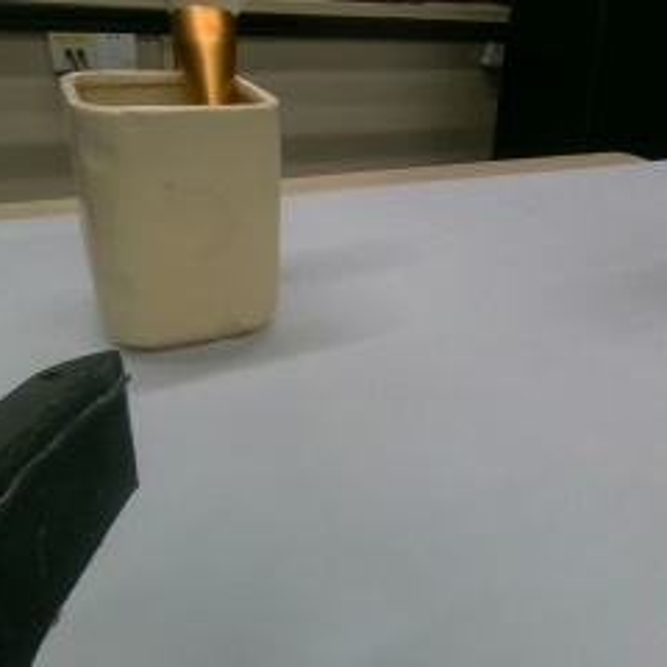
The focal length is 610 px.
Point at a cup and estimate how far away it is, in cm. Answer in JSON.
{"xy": [173, 220], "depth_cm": 24.6}
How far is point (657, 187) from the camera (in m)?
0.566
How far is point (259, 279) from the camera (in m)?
0.282
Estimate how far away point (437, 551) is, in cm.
19.6
